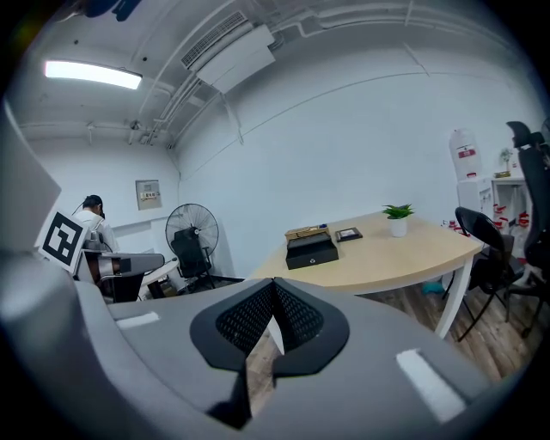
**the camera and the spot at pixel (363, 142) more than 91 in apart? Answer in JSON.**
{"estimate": false}

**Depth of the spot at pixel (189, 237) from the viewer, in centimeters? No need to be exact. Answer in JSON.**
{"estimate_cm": 156}

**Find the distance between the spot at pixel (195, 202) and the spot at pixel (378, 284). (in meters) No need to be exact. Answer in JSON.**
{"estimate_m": 2.73}

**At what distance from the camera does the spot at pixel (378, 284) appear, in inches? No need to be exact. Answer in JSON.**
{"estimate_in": 12}

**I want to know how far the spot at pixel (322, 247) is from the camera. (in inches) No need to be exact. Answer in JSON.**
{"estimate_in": 26}

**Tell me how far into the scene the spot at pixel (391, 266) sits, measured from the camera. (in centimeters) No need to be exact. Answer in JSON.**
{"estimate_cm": 33}

